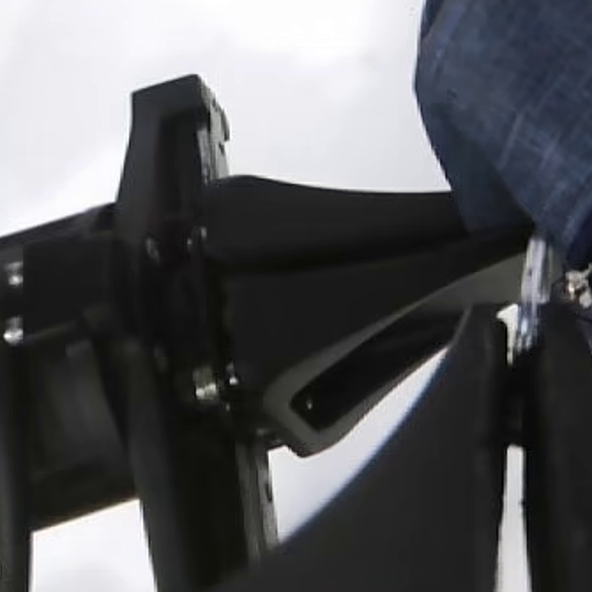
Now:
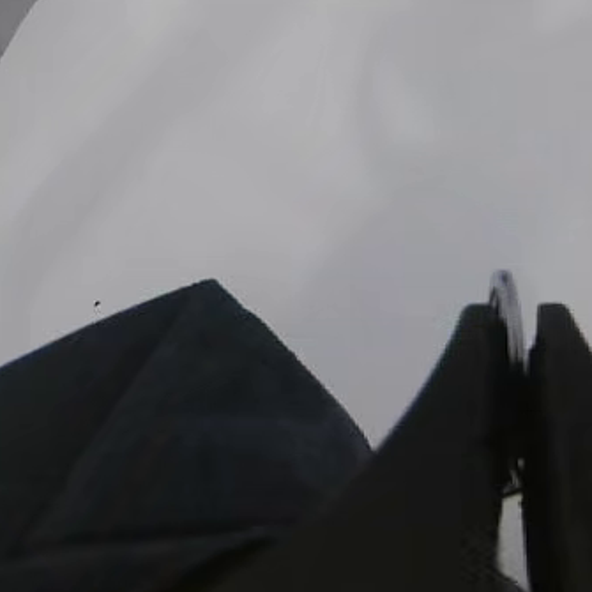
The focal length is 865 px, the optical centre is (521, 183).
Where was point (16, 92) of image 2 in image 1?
out of view
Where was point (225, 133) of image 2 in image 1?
out of view
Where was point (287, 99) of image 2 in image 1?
out of view
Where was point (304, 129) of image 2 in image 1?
out of view
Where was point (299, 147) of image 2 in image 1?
out of view
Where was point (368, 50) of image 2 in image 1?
out of view
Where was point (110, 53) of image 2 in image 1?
out of view
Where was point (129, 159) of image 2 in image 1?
out of view
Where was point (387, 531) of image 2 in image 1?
on the gripper
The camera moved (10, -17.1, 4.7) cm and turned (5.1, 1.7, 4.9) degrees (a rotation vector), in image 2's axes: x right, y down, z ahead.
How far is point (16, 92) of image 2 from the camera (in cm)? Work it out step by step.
In image 1: out of view, so can't triangulate
Estimated depth ≈ 59.4 cm
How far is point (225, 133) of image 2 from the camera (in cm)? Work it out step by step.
In image 1: out of view, so can't triangulate
Estimated depth ≈ 47.9 cm
